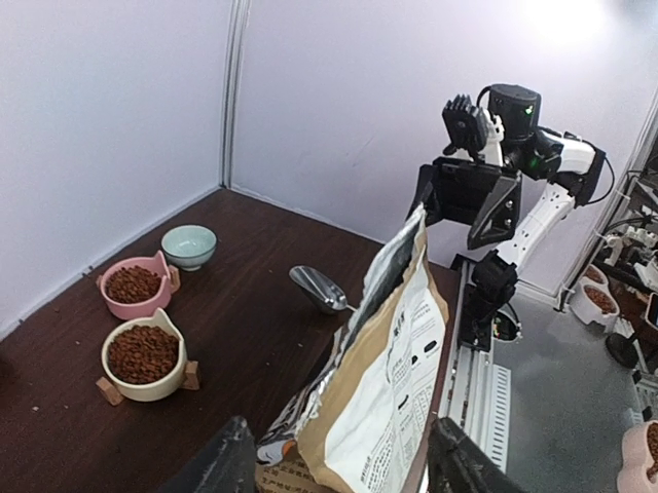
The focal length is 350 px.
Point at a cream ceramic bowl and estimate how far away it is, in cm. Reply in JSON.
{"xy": [154, 390], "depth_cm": 39.0}
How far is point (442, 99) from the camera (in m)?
0.696
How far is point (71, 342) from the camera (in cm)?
44.9
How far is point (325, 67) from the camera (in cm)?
75.2
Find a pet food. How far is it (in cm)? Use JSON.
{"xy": [142, 354], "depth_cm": 40.9}
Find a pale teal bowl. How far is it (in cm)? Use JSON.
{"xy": [188, 245], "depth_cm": 66.7}
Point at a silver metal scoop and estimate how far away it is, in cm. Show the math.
Location: (321, 290)
Edge pixels: (297, 266), (341, 310)
Span in pixels = √((341 - 297)² + (310 - 266)²) = 62 px
Real span ≈ 11.2 cm
Distance = focal length × real span / span in pixels = 350 × 11.2 / 62 = 63.2 cm
